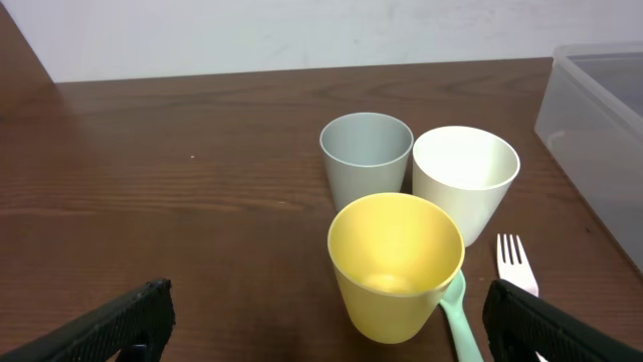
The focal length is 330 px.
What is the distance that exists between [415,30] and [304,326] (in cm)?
49.3

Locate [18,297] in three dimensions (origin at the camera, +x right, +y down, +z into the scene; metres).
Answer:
(-0.252, 0.096, 0.268)

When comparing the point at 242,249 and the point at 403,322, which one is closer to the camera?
the point at 403,322

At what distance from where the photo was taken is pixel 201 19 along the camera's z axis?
53.4 centimetres

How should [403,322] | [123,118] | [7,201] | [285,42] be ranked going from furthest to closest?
[285,42] → [123,118] → [7,201] → [403,322]

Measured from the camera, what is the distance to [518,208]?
1.013 ft

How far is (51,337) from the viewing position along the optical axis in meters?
0.063

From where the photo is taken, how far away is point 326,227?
0.306m

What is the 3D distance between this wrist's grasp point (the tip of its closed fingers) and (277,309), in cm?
16.9

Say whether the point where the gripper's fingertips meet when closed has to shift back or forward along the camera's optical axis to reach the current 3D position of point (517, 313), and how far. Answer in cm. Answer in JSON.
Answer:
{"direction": "back", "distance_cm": 2.0}

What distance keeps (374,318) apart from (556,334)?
5.32 inches

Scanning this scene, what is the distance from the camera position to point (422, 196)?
251mm

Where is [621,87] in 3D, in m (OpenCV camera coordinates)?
(0.331, -0.104, 0.359)

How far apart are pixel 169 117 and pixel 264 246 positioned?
30.3 cm

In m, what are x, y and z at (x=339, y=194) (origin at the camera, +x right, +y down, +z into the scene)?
(0.013, 0.011, 0.282)

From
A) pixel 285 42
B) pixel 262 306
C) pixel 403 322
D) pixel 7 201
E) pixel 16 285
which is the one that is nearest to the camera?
pixel 403 322

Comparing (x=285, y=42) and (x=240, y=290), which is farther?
(x=285, y=42)

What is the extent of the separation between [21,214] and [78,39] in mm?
371

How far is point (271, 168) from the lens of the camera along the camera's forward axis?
1.240 feet

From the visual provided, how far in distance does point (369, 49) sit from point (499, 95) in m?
0.222

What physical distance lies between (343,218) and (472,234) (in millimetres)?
123

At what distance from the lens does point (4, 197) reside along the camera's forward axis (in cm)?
36.7

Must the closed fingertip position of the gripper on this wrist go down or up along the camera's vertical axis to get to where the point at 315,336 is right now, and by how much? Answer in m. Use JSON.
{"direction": "down", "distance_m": 0.076}

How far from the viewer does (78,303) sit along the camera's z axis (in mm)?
261

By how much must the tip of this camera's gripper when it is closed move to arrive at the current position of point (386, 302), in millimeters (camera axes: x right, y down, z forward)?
(34, 29, 74)

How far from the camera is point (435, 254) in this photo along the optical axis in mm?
213
